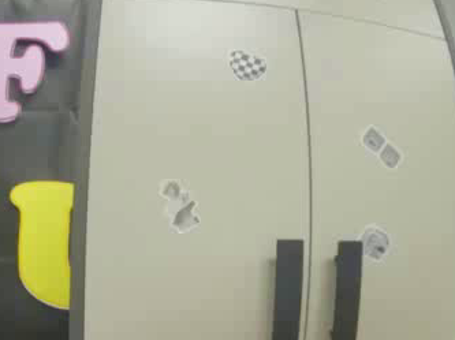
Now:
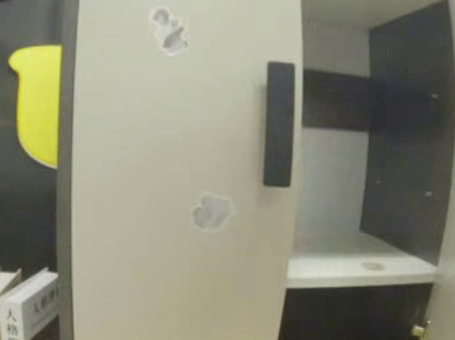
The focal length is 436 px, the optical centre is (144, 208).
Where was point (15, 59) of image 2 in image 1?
[17, 193]
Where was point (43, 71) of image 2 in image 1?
[45, 210]
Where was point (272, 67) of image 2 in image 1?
[282, 245]
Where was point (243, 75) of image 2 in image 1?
[252, 252]
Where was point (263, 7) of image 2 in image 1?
[272, 175]
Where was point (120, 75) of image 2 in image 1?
[132, 249]
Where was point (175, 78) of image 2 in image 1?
[186, 252]
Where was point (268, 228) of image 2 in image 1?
out of view
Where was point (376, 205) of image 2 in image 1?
out of view
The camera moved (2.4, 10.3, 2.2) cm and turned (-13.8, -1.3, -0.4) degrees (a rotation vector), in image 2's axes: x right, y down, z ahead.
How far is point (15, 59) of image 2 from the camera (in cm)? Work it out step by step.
Match in image 1: (17, 193)
Lens distortion: too large to triangulate
Estimated depth ~ 90.3 cm
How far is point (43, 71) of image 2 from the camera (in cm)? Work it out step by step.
Match in image 1: (45, 210)
Lens distortion: too large to triangulate
Estimated depth ~ 90.8 cm
